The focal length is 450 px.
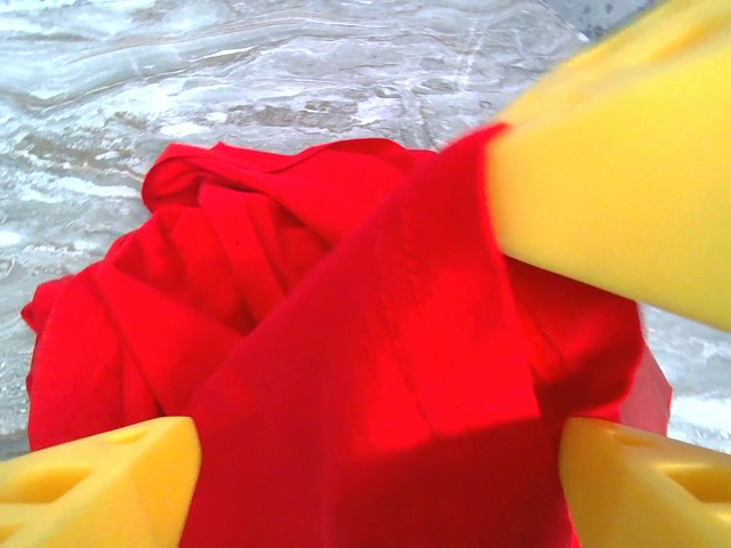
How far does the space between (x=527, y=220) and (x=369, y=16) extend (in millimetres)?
537

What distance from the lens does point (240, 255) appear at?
0.256 m

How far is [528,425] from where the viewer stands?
0.270 feet

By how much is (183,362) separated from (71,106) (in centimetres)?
27.8

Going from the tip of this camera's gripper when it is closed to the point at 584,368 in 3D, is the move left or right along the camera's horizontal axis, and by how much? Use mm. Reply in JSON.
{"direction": "right", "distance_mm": 39}

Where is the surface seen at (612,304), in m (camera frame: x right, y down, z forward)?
(0.042, 0.005, 0.078)

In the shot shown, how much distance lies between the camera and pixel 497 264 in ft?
0.227

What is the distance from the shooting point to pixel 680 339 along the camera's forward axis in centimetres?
35.0

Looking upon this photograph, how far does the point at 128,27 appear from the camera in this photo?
0.429 meters

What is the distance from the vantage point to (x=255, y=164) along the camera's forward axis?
0.349 meters

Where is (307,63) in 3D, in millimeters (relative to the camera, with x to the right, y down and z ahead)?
(-64, -212, 448)

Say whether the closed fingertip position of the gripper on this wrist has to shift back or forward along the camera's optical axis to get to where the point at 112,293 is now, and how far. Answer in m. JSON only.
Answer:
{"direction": "forward", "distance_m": 0.126}

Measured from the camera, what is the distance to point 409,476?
0.093 meters

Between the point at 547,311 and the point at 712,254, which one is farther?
the point at 547,311

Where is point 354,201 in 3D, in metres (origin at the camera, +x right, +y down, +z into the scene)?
(-0.011, -0.048, 0.297)

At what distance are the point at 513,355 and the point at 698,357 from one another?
1.167 feet

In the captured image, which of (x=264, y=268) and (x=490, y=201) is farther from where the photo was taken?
(x=264, y=268)

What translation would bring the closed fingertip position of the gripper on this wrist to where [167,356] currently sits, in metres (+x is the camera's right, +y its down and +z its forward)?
(-0.101, 0.005, 0.125)

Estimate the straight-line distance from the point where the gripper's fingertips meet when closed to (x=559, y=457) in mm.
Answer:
39

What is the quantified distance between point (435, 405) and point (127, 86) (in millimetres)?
422

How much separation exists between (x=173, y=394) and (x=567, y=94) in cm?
21.3

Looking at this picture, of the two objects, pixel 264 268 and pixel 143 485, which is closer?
pixel 143 485

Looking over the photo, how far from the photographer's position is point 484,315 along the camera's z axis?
0.076m

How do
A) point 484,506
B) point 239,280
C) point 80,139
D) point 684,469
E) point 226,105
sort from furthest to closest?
1. point 226,105
2. point 80,139
3. point 239,280
4. point 484,506
5. point 684,469

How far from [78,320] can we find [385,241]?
0.217 metres

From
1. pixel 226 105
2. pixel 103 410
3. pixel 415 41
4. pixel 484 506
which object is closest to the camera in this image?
pixel 484 506

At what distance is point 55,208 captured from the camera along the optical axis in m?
0.313
